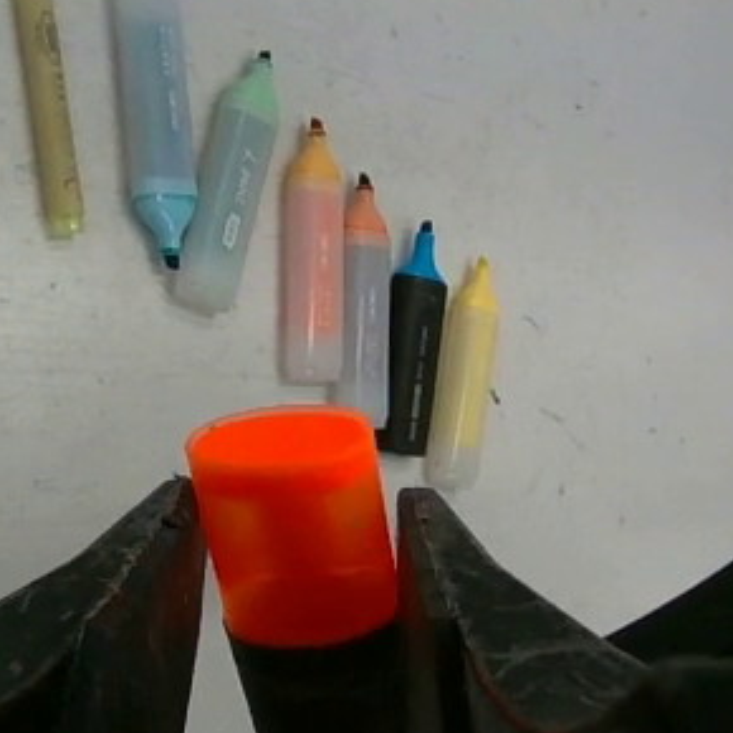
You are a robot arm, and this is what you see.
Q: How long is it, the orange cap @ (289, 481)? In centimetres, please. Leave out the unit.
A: 3.6
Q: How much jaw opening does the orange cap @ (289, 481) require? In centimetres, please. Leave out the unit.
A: 2.5
